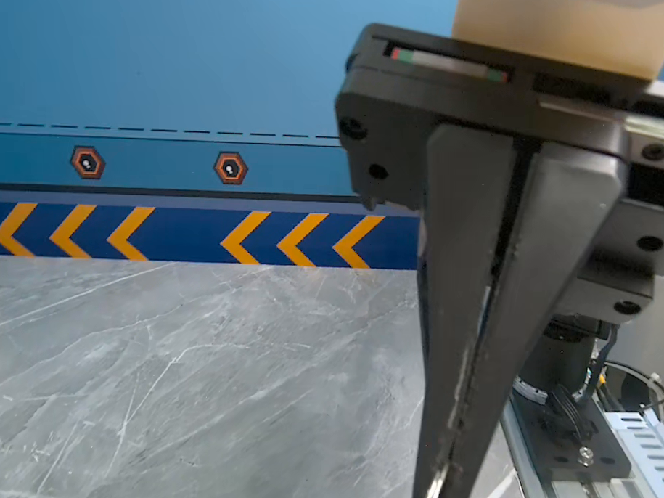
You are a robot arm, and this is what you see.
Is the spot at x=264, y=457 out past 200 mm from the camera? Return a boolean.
True
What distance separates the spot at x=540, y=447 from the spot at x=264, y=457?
207 mm
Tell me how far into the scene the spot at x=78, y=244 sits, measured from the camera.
769 mm
